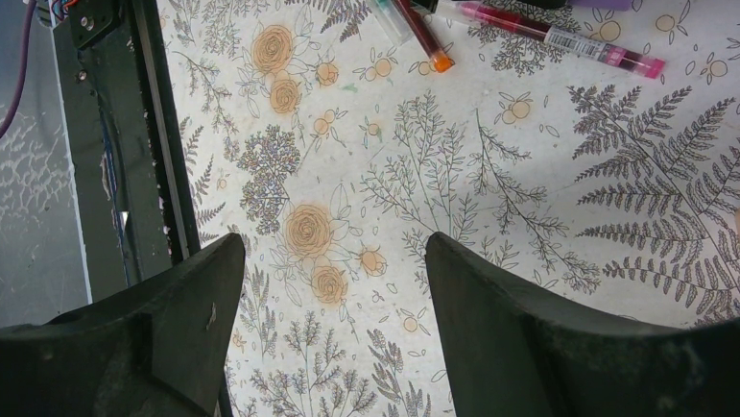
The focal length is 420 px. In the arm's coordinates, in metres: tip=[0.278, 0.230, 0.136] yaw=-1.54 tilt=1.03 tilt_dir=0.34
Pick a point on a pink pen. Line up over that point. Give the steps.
Pink pen: pixel (461, 11)
Spot straight below the gripper: (431, 233)
Gap right in the picture: about 0.023 m
Gap up in the picture: about 0.141 m
Picture right, in the arm's axes = (cos(yaw), sin(yaw)) = (cos(-1.54), sin(-1.54)) = (0.031, -1.000)
Picture up, in the arm's axes = (-sin(yaw), cos(yaw)) = (1.000, 0.031)
Move = gap right * picture right + gap up * picture up = 0.023 * (0.031, -1.000) + 0.141 * (1.000, 0.031) = (0.142, -0.019) m
New position = tip + move = (0.278, 0.230) + (0.142, -0.019) = (0.420, 0.211) m
Length of the move = sqrt(0.142^2 + (-0.019)^2) = 0.143 m
Lined up before the move (within 0.02 m)? 0.143 >= 0.02, so no
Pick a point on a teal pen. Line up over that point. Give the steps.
Teal pen: pixel (379, 3)
Spot straight below the gripper: (431, 233)
Gap right in the picture: about -0.031 m
Gap up in the picture: about 0.159 m
Picture right, in the arm's axes = (cos(yaw), sin(yaw)) = (cos(-1.54), sin(-1.54)) = (0.031, -1.000)
Picture up, in the arm's axes = (-sin(yaw), cos(yaw)) = (1.000, 0.031)
Move = gap right * picture right + gap up * picture up = -0.031 * (0.031, -1.000) + 0.159 * (1.000, 0.031) = (0.158, 0.036) m
New position = tip + move = (0.278, 0.230) + (0.158, 0.036) = (0.436, 0.266) m
Length of the move = sqrt(0.158^2 + 0.036^2) = 0.162 m
Lined up before the move (within 0.02 m)? 0.162 >= 0.02, so no
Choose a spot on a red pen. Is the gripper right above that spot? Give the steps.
Red pen: pixel (441, 63)
Spot straight below the gripper: (431, 233)
Gap right in the picture: about 0.011 m
Gap up in the picture: about 0.108 m
Picture right, in the arm's axes = (cos(yaw), sin(yaw)) = (cos(-1.54), sin(-1.54)) = (0.031, -1.000)
Picture up, in the arm's axes = (-sin(yaw), cos(yaw)) = (1.000, 0.031)
Move = gap right * picture right + gap up * picture up = 0.011 * (0.031, -1.000) + 0.108 * (1.000, 0.031) = (0.108, -0.008) m
New position = tip + move = (0.278, 0.230) + (0.108, -0.008) = (0.386, 0.222) m
Length of the move = sqrt(0.108^2 + (-0.008)^2) = 0.108 m
Lined up (within 0.02 m)? 0.108 >= 0.02, so no
